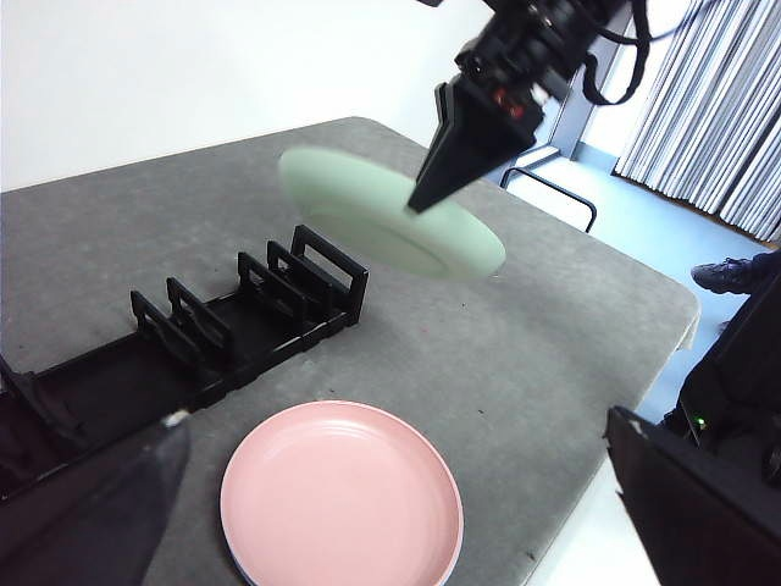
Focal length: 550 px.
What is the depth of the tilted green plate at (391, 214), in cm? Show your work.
Real span ≈ 19.3 cm
Opposite edges: (279, 174), (502, 263)
Apparent span = √((502 − 279)² + (263 − 174)²) = 240 px
Depth = focal length × real span / apparent span = 550 × 19.3 / 240 = 44.2 cm
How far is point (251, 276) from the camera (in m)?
0.683
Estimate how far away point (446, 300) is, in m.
0.770
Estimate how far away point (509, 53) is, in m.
0.355
